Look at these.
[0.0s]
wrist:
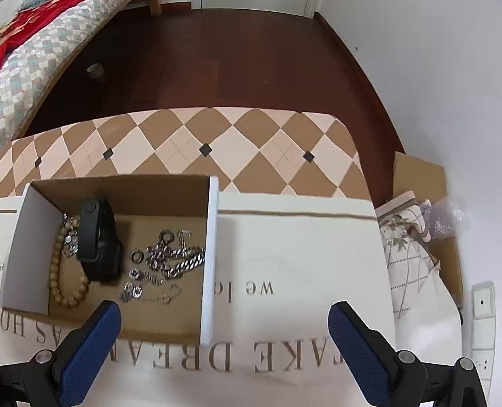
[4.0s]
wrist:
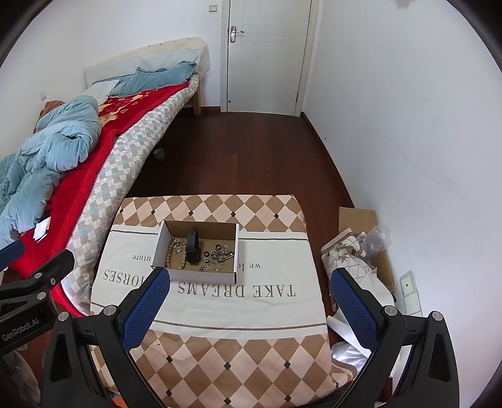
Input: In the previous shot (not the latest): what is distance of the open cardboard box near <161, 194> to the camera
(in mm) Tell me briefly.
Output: Estimated at 202 mm.
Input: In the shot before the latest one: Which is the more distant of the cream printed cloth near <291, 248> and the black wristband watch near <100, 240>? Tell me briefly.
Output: The cream printed cloth sits farther back.
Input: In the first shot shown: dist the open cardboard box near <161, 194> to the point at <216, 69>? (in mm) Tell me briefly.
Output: That's roughly 1084 mm.
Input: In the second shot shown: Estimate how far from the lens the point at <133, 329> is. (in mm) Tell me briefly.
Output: Estimated at 62 mm.
